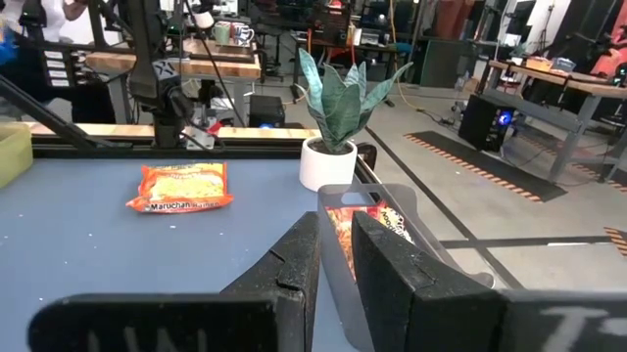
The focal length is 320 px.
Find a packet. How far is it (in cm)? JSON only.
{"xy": [181, 189], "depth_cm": 46.5}
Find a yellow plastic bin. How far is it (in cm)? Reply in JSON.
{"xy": [16, 147], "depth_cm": 48.5}
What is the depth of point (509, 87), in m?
3.577
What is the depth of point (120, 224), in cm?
42.1
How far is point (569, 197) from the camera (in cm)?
234.2
